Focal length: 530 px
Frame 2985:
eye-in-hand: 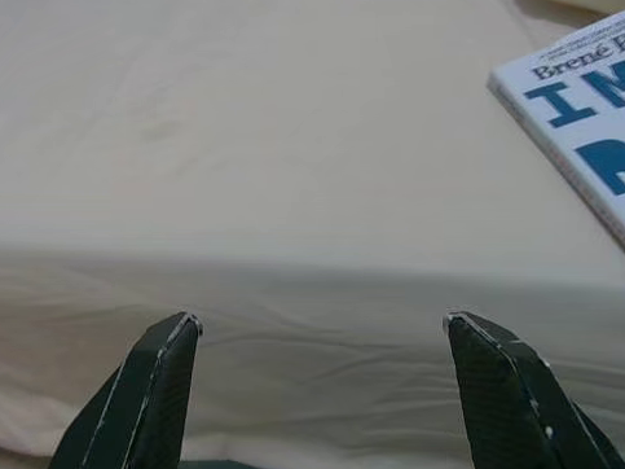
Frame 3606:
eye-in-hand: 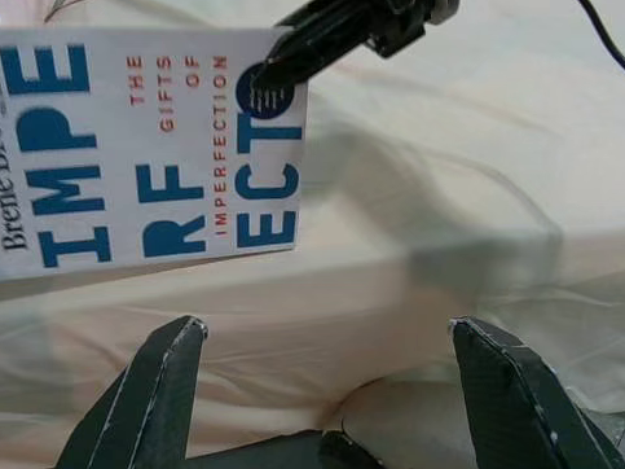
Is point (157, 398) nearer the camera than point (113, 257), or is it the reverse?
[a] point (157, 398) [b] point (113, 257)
a
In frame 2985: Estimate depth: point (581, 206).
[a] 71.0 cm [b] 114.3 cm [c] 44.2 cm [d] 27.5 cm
d
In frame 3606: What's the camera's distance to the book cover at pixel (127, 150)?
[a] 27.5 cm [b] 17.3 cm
a
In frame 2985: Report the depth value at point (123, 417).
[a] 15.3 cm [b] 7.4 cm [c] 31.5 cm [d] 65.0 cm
b
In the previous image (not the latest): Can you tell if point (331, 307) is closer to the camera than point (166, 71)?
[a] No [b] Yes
b
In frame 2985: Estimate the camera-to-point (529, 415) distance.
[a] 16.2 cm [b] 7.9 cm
b
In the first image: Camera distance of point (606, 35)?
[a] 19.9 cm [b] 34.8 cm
b
